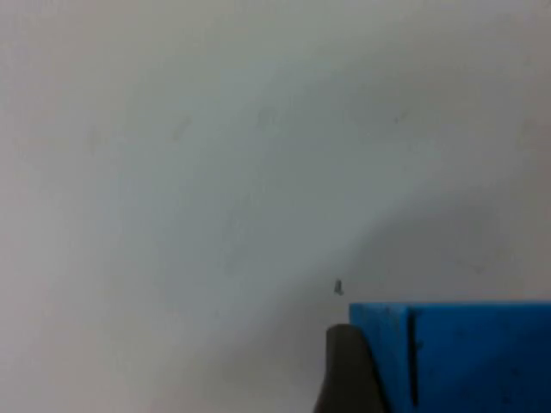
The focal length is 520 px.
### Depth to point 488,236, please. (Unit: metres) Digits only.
0.149

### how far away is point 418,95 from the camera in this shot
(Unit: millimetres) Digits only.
157

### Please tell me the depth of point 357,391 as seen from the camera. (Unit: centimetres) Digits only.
8.5

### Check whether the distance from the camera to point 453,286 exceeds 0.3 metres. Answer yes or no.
no

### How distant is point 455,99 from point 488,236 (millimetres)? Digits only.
42

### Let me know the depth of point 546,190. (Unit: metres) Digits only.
0.152

